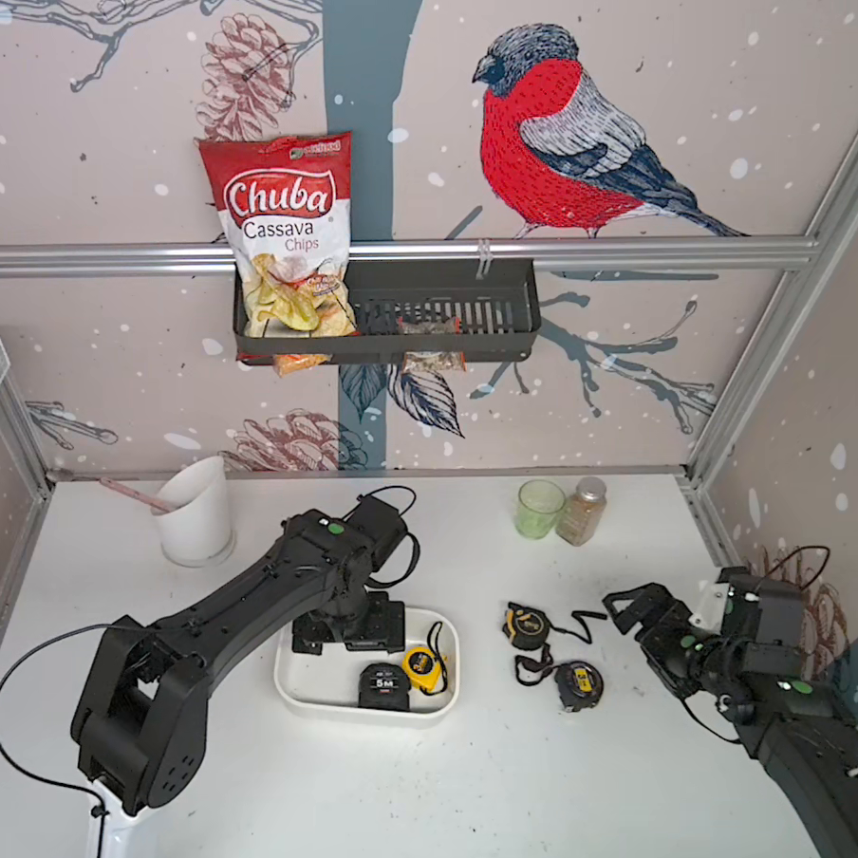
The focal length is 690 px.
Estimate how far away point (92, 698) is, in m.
0.537
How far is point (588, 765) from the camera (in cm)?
90.5
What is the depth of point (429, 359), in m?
0.914
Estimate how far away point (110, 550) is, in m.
1.131
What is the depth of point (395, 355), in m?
0.920
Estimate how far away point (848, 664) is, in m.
0.929
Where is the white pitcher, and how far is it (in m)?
(198, 531), 1.044 m
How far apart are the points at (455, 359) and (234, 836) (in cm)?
67.0
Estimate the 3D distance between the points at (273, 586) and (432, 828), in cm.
44.0
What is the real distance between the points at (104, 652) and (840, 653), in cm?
96.3
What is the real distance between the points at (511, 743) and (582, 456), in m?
0.590
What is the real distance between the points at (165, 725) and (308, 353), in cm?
56.6
